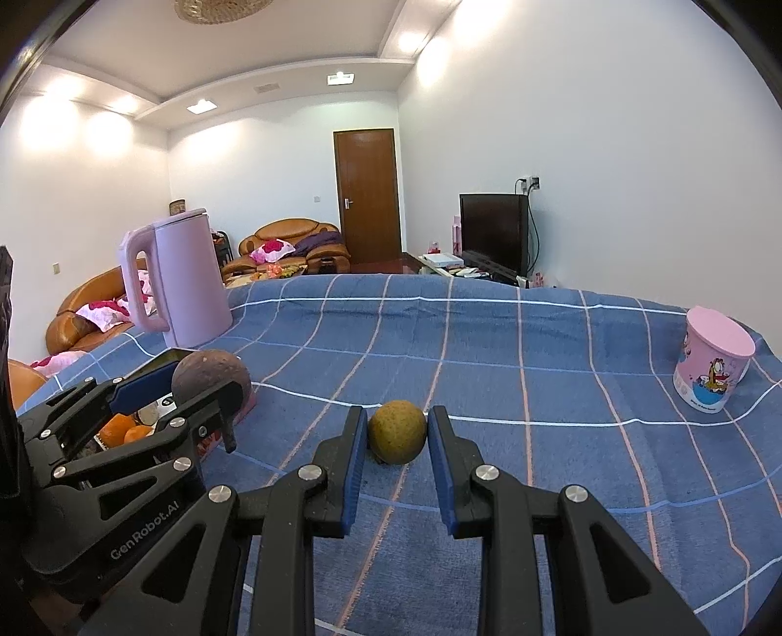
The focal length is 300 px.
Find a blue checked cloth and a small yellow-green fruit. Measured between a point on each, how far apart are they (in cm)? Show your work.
Blue checked cloth: at (557, 380), depth ≈ 27.3 cm
Small yellow-green fruit: at (397, 424), depth ≈ 11.5 cm
Difference across the image ≈ 16.6 cm
Depth difference = 27.3 - 11.5 = 15.8 cm
Total distance = √(difference across the image² + depth difference²) = √(16.6² + 15.8²) = 22.9 cm
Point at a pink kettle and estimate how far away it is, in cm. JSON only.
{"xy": [191, 299], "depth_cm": 39.1}
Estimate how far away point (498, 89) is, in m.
1.353
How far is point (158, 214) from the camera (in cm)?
293.6
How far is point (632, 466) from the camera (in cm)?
15.5
